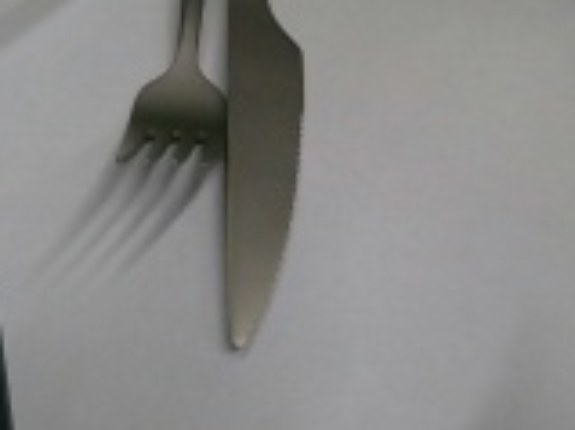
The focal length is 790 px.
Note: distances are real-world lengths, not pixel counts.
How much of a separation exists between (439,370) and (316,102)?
0.266 ft

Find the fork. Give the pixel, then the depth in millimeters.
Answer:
(186, 81), 202 millimeters

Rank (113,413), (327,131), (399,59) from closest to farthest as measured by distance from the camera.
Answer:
(113,413) < (327,131) < (399,59)

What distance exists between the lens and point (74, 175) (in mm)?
180

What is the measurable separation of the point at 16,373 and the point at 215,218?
0.175 feet

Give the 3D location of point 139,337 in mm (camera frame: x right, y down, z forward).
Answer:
(-29, 24, 153)

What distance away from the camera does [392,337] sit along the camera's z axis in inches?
6.24

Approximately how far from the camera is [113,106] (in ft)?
0.65

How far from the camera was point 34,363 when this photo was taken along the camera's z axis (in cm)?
14.8

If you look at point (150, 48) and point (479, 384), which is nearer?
point (479, 384)

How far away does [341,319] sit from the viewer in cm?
16.0

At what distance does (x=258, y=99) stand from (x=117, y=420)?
9.0 cm

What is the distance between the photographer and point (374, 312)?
6.38 inches

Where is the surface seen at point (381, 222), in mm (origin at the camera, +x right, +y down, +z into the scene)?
(22, 2, 179)

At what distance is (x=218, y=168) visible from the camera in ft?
0.60

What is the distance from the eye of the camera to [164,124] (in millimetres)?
190

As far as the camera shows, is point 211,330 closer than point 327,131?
Yes
